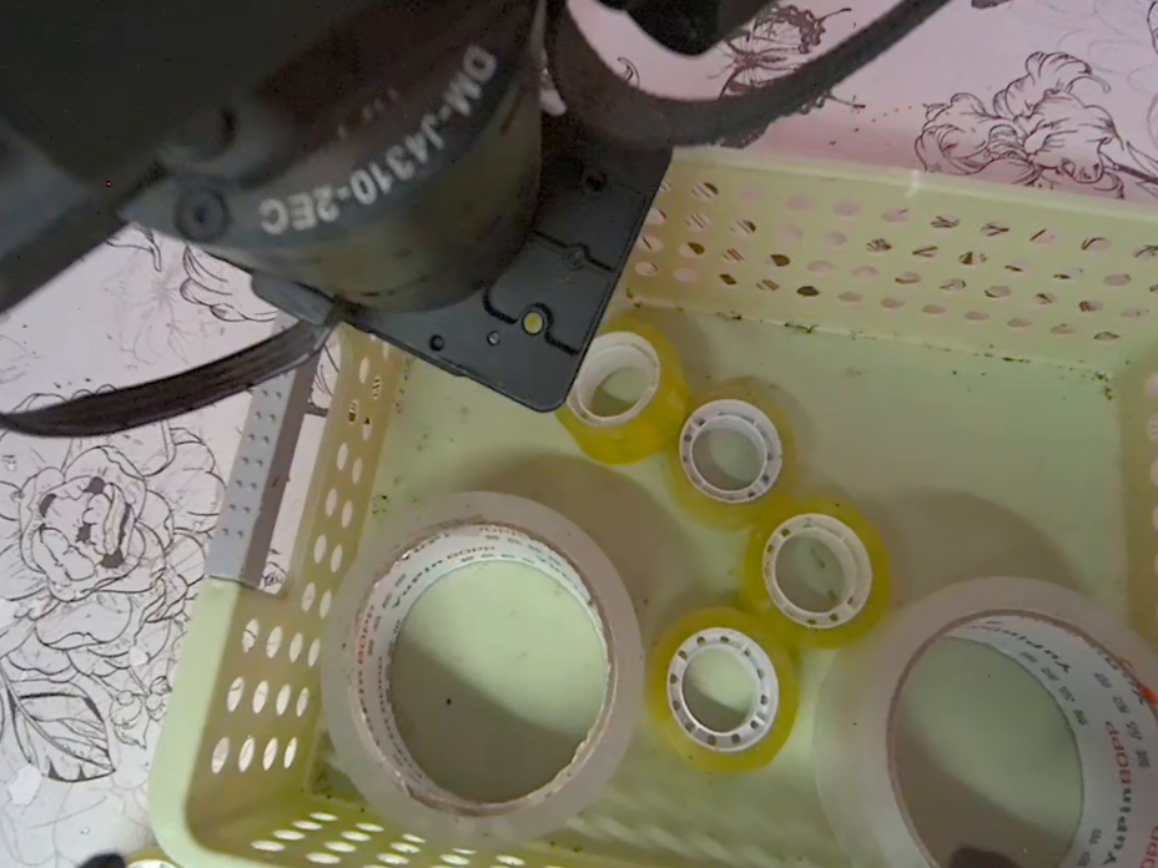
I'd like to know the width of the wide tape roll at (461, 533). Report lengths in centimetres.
Close to 9.2 centimetres.
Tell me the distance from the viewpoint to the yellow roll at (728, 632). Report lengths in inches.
That's 11.0 inches.
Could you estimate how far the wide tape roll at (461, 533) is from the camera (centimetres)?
It's about 26.8 centimetres away.
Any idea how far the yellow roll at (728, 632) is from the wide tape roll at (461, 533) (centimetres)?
Best guess: 9.4 centimetres.
